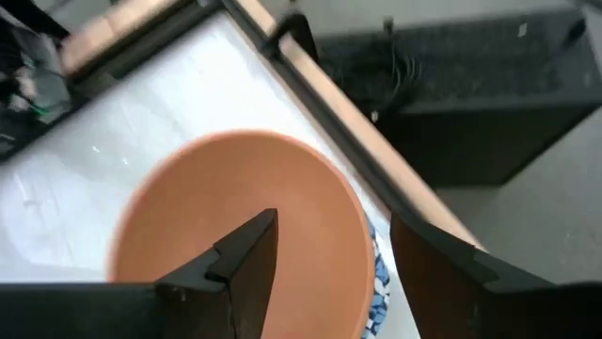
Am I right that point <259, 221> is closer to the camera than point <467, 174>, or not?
yes
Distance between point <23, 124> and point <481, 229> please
1257 millimetres
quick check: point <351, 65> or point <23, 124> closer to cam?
point <23, 124>
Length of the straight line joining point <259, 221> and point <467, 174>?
1045 millimetres
